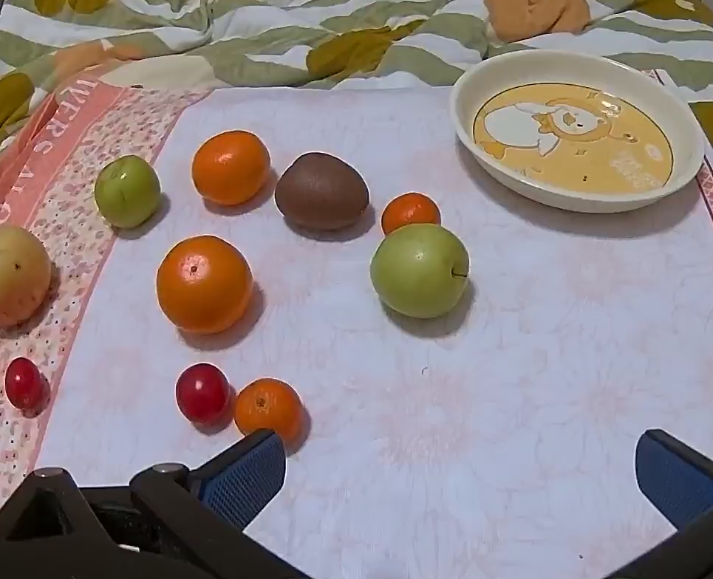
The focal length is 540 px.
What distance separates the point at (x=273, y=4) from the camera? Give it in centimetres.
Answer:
around 103.7 cm
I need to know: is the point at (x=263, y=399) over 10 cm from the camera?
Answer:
yes
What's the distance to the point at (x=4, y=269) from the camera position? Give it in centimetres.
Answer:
around 33.0 cm
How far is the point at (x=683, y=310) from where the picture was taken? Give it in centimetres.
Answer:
around 30.1 cm
